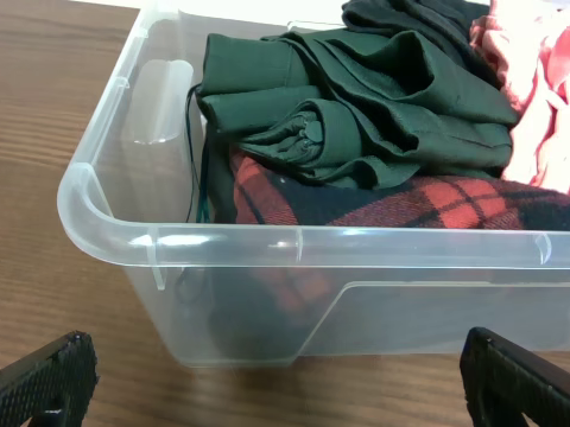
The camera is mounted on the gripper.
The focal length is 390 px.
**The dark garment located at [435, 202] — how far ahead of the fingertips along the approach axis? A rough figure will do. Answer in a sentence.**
The approach-axis offset between the TCP and the dark garment located at [435, 202] is 7 cm.

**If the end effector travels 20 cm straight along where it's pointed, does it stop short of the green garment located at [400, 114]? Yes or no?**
no

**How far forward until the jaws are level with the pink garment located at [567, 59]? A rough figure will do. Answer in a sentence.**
The forward distance from the fingertips along the approach axis to the pink garment located at [567, 59] is 13 cm.

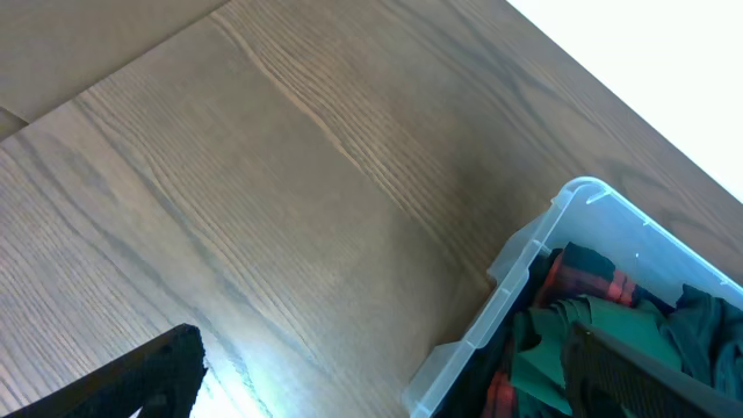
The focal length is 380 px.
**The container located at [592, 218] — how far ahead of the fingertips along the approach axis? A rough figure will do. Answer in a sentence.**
The approach-axis offset between the TCP and the container is 25 cm.

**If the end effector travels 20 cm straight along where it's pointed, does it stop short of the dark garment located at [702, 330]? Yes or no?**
no

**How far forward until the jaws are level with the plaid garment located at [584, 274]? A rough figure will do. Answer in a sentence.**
The forward distance from the fingertips along the approach axis to the plaid garment located at [584, 274] is 22 cm.

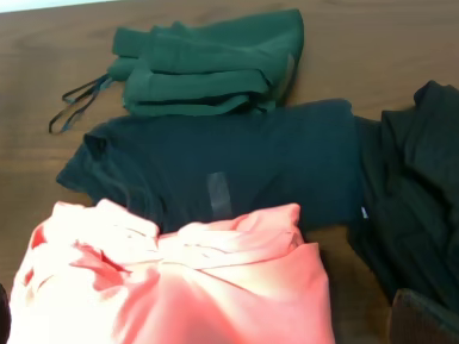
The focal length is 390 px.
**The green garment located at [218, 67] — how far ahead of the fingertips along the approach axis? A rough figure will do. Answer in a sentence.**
The approach-axis offset between the TCP and the green garment located at [218, 67] is 23 cm.

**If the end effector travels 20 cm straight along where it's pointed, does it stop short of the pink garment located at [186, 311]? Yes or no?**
no

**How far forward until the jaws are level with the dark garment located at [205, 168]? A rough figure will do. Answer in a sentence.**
The forward distance from the fingertips along the approach axis to the dark garment located at [205, 168] is 17 cm.

